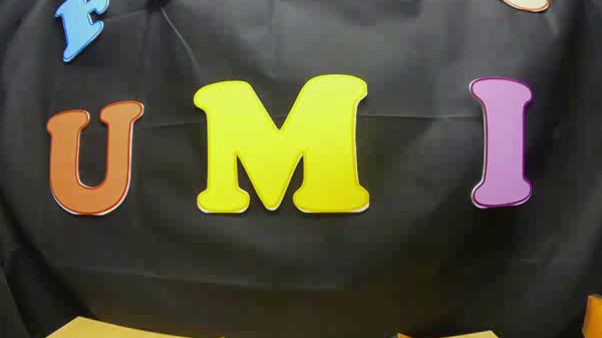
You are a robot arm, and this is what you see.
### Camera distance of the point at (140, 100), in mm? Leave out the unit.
616

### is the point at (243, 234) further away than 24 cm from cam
Yes.

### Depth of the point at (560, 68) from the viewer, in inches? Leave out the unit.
21.0

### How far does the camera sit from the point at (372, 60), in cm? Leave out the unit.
57.8

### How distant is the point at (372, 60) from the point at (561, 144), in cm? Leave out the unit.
46.6

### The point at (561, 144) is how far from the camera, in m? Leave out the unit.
0.529

